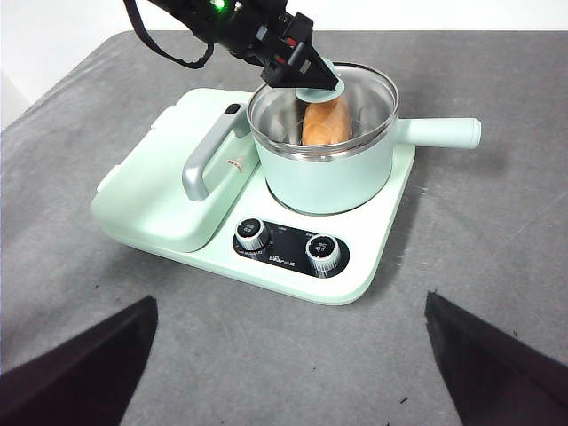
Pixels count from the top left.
Prompt: The orange-brown potato @ column 326, row 119 is how far from the camera? Report lengths in mm. Reply in plain English.
Response: In camera coordinates, the orange-brown potato @ column 326, row 119 has a depth of 413 millimeters.

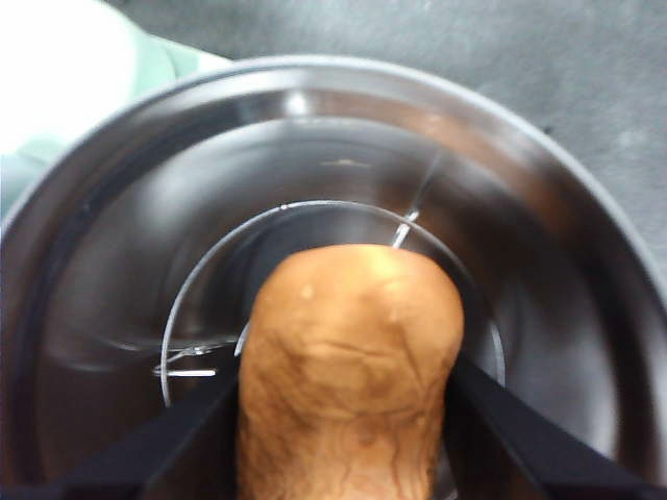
Prompt: The point at column 394, row 454 is how far from the camera? Report lengths in mm. Reply in plain English.
Response: In camera coordinates, the point at column 394, row 454 has a depth of 89 millimeters.

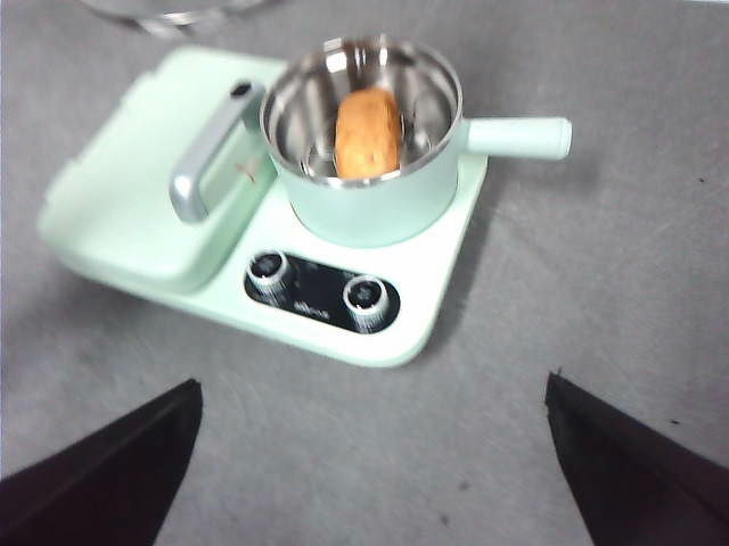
Prompt: The potato @ column 367, row 133 is how far from the camera? Report lengths in mm. Reply in plain English.
Response: In camera coordinates, the potato @ column 367, row 133 has a depth of 383 millimeters.

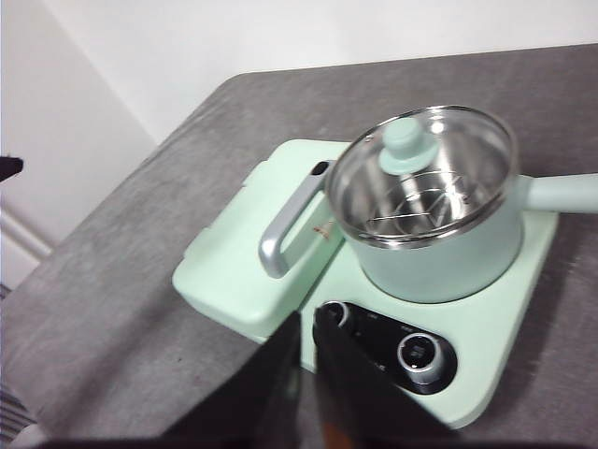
Prompt: The point at column 21, row 71 is how far from the camera? Report lengths in mm. Reply in plain English.
Response: In camera coordinates, the point at column 21, row 71 has a depth of 1257 millimeters.

